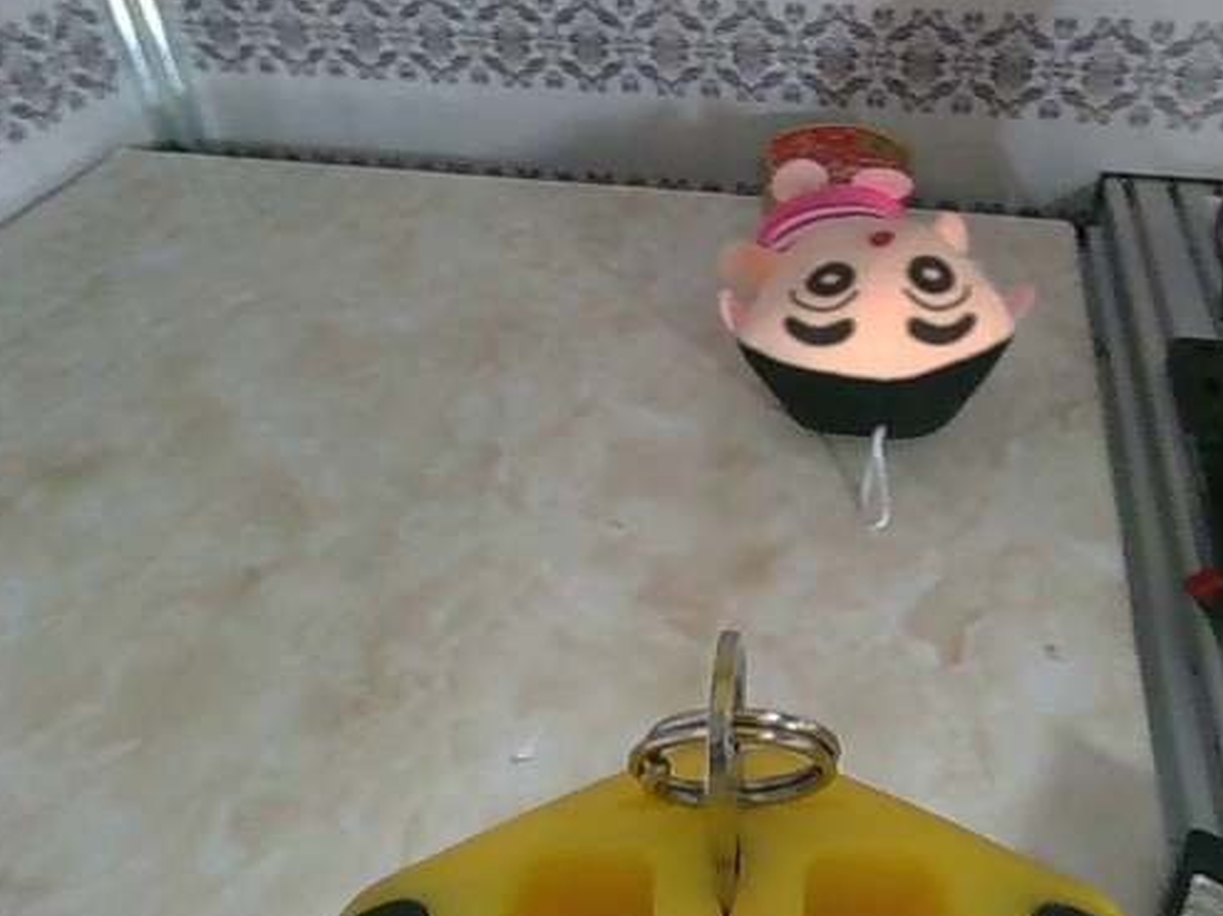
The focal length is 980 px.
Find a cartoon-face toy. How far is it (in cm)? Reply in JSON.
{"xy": [862, 311], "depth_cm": 41.2}
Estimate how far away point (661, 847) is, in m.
0.073
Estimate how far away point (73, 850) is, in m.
0.317
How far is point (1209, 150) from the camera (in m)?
0.658
